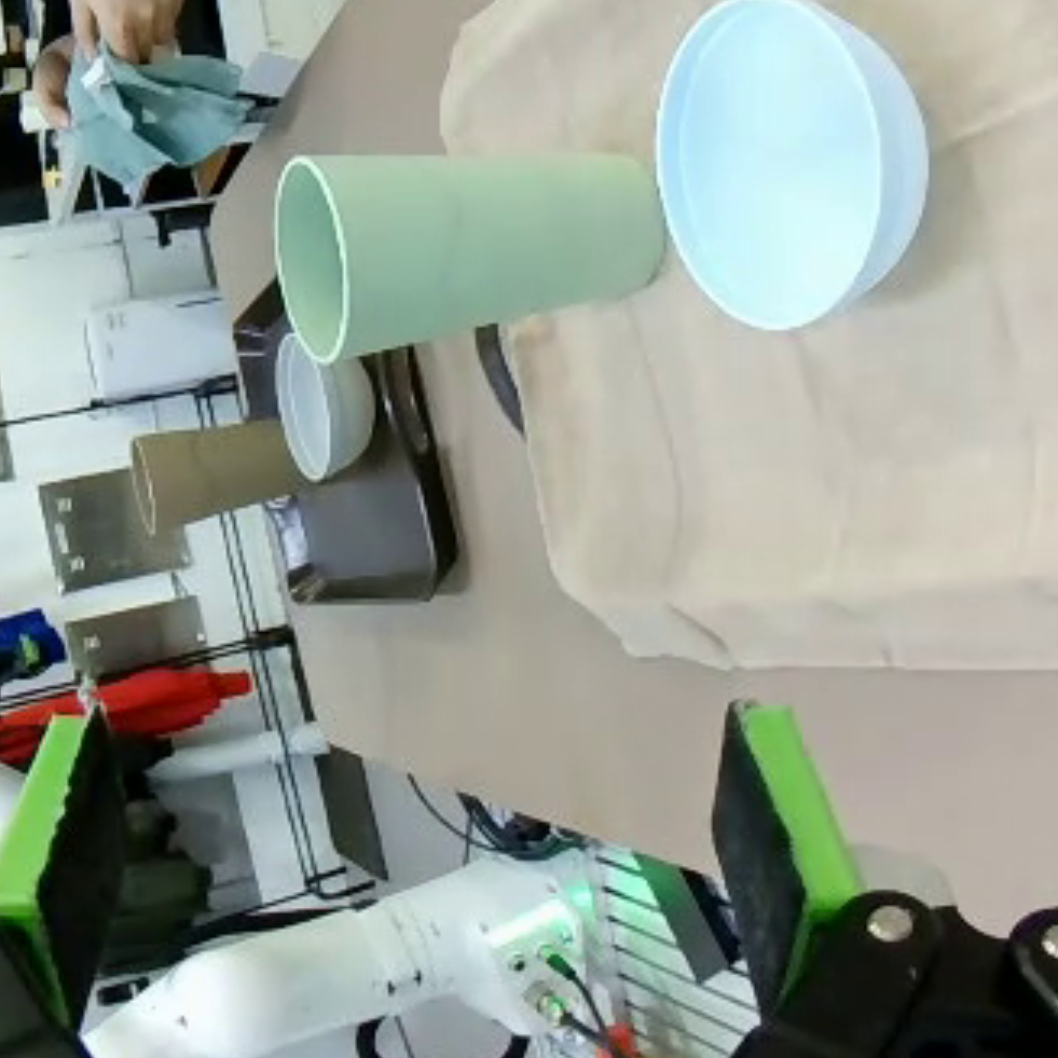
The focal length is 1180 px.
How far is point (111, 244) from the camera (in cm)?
495.4
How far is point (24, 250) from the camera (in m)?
4.814
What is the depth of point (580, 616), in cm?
66.4
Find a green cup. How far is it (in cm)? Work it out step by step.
Location: (399, 250)
Opposite edges: (465, 161), (476, 326)
Span in the image = √((476 − 465)² + (326 − 161)²) = 165 px
True span ≈ 6.8 cm
Depth = focal length × true span / span in the image = 1180 × 6.8 / 165 = 48.6 cm
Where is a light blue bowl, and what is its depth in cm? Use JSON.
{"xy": [787, 127], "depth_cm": 36.4}
